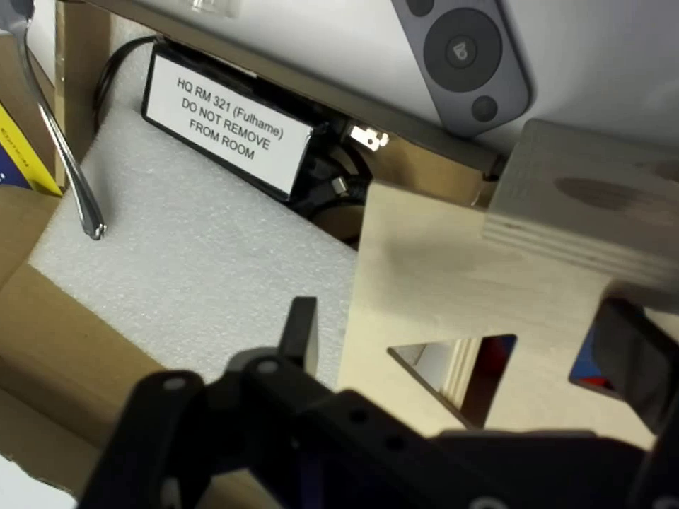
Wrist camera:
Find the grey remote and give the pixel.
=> <465, 64>
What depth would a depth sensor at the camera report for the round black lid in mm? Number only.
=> not in the image
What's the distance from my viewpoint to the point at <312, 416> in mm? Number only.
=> 91
